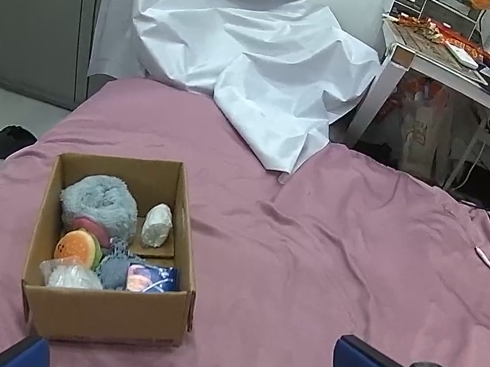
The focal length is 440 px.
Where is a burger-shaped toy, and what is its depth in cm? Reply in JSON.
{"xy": [79, 249], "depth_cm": 46.4}
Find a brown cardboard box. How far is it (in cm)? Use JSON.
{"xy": [108, 316], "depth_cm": 39.3}
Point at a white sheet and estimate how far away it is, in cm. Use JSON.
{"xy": [227, 38], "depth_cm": 91.2}
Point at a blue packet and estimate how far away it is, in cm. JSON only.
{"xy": [154, 281], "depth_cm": 45.1}
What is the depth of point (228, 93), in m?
0.815
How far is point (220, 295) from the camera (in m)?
0.501
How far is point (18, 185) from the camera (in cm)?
57.5
